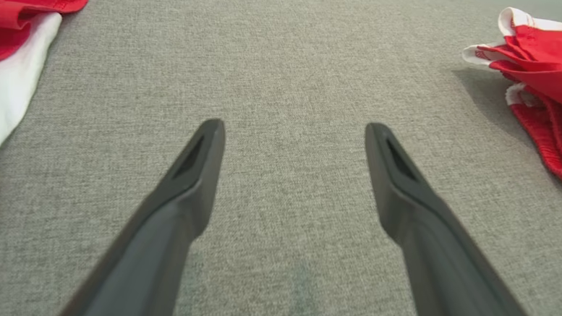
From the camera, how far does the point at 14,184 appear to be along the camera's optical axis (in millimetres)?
135

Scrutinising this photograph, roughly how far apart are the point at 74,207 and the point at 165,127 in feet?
0.17

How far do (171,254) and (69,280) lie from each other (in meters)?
0.07

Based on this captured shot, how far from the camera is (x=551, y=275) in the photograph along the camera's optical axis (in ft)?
0.53

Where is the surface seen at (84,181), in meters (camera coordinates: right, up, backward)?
(-0.079, -0.009, -0.142)

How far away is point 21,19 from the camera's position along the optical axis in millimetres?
171

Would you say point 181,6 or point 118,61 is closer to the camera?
point 118,61

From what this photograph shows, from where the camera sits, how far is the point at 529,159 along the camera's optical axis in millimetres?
203

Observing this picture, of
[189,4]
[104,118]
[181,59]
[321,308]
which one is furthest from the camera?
[189,4]

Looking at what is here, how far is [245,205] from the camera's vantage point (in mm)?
150

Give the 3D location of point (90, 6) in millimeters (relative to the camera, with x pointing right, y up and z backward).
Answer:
(-122, 96, -212)

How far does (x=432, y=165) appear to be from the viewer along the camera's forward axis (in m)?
0.18

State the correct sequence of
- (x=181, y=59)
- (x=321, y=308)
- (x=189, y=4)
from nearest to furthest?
1. (x=321, y=308)
2. (x=181, y=59)
3. (x=189, y=4)

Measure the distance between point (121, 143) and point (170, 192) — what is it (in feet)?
0.29

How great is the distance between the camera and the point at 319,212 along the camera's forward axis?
0.16 m

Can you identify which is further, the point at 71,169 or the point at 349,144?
the point at 349,144

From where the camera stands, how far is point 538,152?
0.683 ft

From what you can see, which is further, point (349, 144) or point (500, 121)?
point (500, 121)

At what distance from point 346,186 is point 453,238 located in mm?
95

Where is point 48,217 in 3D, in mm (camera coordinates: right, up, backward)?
(-86, -22, -131)

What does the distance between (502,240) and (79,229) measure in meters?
0.18

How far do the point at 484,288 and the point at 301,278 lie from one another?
8.3cm

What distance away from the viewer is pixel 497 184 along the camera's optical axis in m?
0.19
